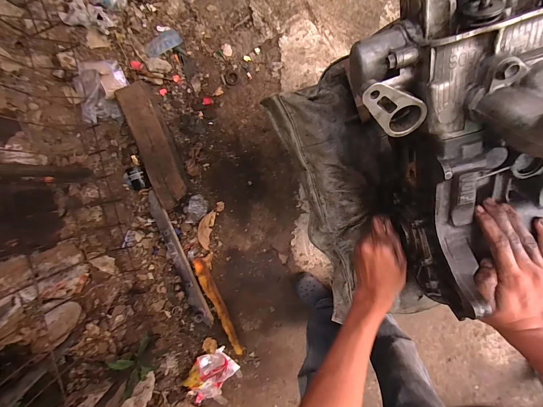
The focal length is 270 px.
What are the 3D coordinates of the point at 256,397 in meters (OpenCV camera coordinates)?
(-0.067, 0.839, 1.147)

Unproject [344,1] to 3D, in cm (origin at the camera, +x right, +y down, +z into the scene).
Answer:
(28.0, -77.1, 101.3)

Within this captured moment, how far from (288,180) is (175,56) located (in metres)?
0.631

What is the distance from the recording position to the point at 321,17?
1.016m

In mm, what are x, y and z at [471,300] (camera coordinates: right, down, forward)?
(224, 109, 298)

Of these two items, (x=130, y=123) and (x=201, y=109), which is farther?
(x=201, y=109)

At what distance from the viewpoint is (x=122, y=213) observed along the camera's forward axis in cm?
99.2

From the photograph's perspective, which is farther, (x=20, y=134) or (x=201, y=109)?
(x=201, y=109)

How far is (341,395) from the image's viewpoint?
1.116 ft

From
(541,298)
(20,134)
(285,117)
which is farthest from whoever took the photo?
(20,134)

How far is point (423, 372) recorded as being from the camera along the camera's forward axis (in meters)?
0.610

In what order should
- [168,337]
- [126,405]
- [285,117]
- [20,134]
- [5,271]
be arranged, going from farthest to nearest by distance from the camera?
[168,337] > [126,405] > [20,134] > [5,271] > [285,117]

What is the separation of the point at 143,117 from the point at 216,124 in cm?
25.9

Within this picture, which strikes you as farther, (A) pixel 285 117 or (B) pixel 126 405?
(B) pixel 126 405

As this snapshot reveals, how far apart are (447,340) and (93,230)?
141.7cm

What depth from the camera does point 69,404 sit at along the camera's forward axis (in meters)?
0.824

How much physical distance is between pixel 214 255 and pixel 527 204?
3.072 feet

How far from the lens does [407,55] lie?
0.251 metres

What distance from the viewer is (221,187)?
1055mm

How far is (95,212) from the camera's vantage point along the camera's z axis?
3.052 ft

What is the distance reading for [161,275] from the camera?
1.026 metres

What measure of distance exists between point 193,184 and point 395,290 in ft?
2.715

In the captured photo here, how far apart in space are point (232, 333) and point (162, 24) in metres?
1.204
